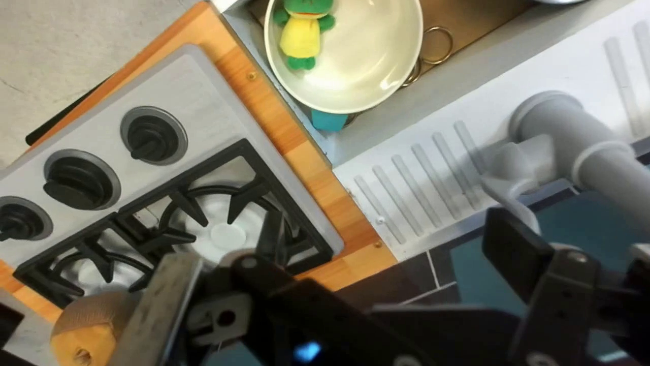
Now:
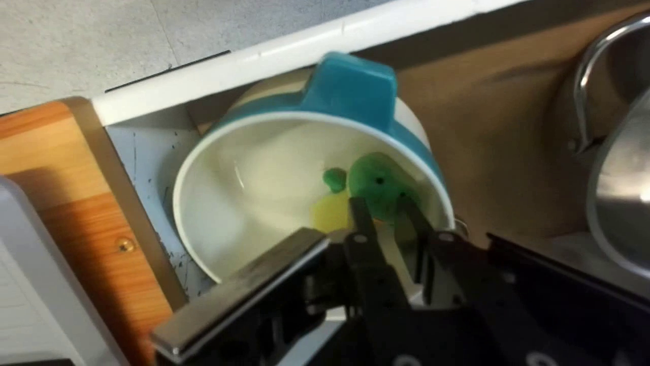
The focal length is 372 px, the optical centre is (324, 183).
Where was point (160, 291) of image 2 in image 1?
[277, 99]
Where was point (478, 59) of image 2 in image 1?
out of view
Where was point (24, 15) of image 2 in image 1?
[68, 34]
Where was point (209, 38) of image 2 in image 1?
out of view
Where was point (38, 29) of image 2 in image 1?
[83, 41]
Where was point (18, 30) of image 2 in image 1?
[68, 48]
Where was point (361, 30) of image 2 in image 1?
out of view
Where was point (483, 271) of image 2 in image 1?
on the gripper
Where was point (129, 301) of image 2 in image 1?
[263, 110]
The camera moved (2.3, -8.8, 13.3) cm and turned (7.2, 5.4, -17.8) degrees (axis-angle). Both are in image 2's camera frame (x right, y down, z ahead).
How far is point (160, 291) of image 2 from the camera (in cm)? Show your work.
In image 1: (277, 99)
Lens distortion: small
Without the rotation = (277, 99) rotated by (-7.2, -5.4, 17.8) degrees = (264, 130)
Parallax in y = 130 - 291 = -161 px
Pixels from centre = 130 - 183 = -53 px
Depth = (focal length * move down - pixels from centre * move ahead) / parallax = (372 * (-8.8) - (-53) * 13.3) / (-161) = (-3273.6 - (-704.9)) / (-161) = -2568.7 / (-161) = 16.0 cm
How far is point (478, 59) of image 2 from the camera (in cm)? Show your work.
In image 1: out of view, so can't triangulate
Depth by eye ~ 19.5 cm
